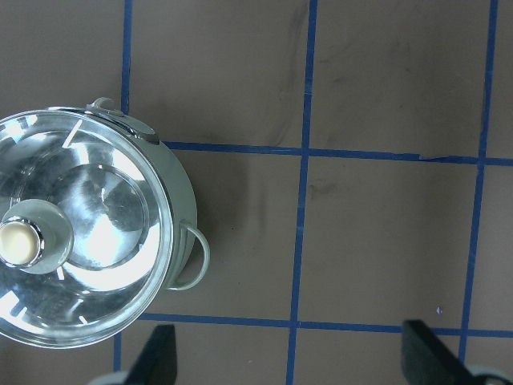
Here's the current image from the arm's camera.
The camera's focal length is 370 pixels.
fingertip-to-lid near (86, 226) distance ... 35.2 cm
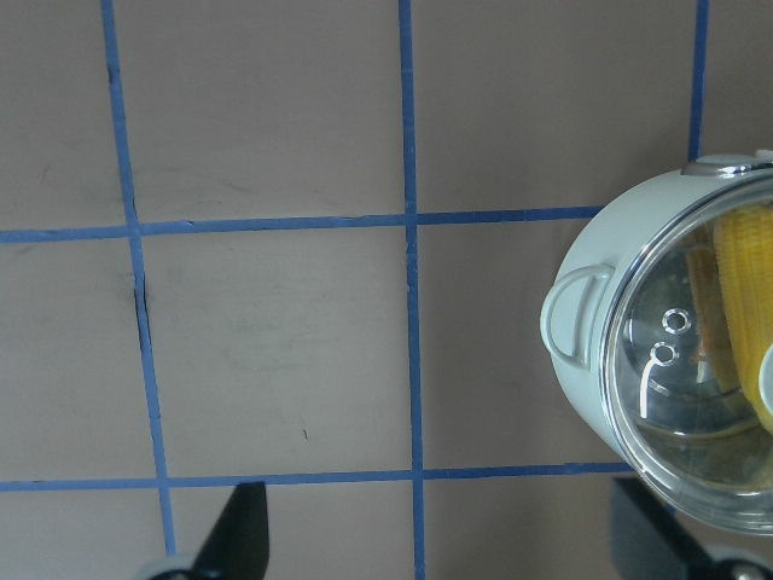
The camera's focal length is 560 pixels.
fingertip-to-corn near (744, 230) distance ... 34.3 cm
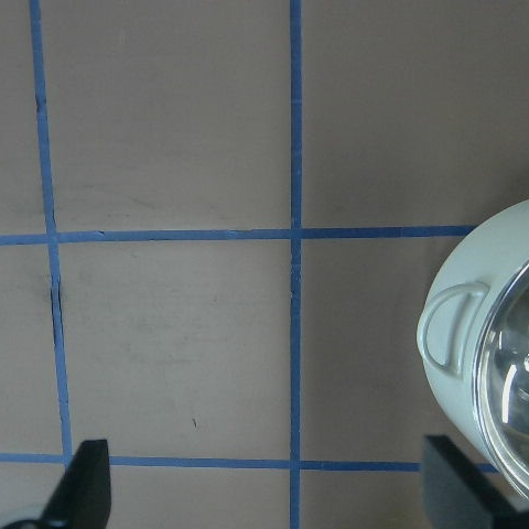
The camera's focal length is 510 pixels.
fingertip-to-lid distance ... 37.3 cm
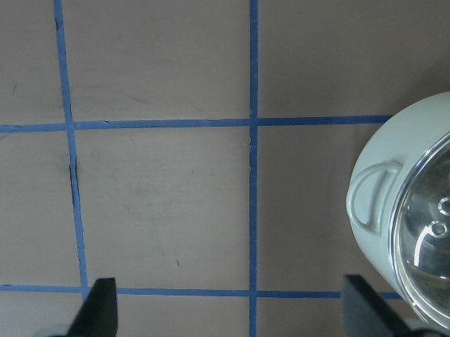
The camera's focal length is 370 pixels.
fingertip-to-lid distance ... 35.2 cm
